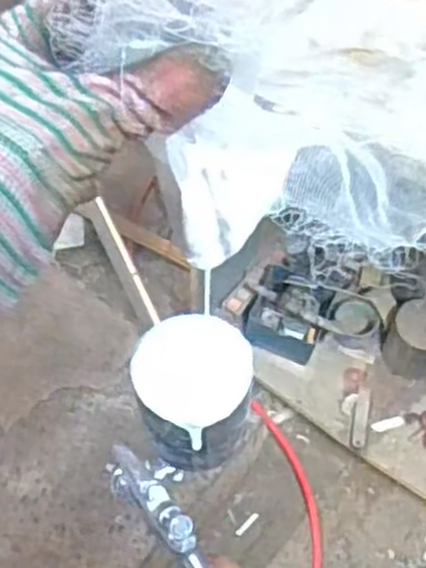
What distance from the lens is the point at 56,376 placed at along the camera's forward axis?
1363 mm

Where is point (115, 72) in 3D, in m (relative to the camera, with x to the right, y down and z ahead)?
(-0.035, -0.074, 0.288)

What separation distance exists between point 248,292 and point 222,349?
1.03 m

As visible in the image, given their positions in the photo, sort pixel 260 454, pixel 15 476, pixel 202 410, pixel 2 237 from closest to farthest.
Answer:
pixel 2 237, pixel 202 410, pixel 15 476, pixel 260 454

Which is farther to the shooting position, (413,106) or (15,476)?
(15,476)

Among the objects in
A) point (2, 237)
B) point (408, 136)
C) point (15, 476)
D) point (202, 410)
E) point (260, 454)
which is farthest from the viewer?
point (260, 454)

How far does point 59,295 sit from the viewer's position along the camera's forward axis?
146.5 centimetres

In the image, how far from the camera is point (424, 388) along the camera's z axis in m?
1.49

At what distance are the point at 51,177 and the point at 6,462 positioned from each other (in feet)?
3.58

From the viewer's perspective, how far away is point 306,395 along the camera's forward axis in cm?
148.3

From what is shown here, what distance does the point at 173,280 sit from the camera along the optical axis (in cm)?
171.1

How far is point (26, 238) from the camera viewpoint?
290 millimetres

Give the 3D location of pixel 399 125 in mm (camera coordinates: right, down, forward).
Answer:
(191, -160, 818)

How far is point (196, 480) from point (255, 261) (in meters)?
0.47

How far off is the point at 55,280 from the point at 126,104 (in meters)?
1.22

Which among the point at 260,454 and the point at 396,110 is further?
the point at 260,454

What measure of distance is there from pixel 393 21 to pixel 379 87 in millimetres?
111

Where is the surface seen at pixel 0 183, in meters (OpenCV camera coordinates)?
(-0.074, -0.034, 0.276)

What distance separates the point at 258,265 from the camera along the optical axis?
153.4 centimetres

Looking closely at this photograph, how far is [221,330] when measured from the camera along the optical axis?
494mm

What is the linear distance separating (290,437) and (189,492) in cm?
34.6

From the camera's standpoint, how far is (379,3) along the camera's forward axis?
927mm
